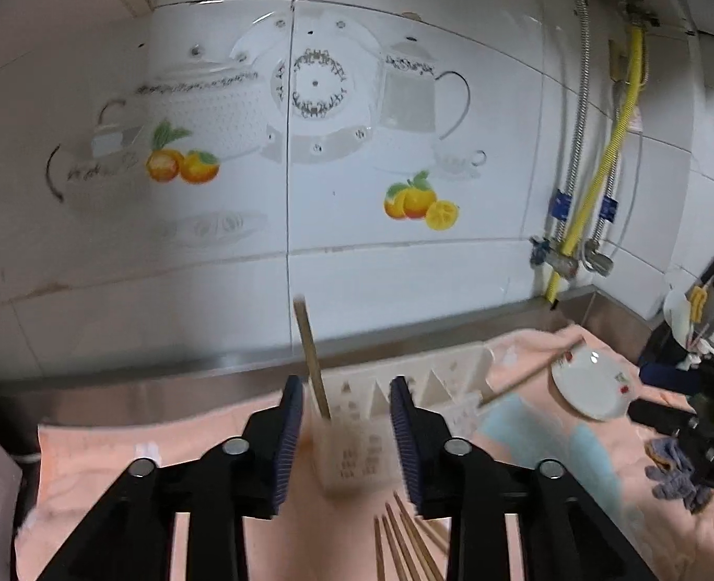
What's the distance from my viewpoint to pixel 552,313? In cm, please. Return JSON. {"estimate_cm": 51.1}
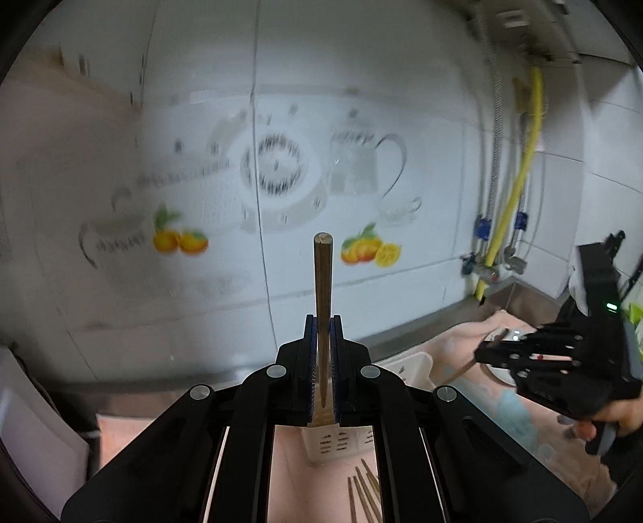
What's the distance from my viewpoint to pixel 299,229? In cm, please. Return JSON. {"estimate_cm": 28.8}
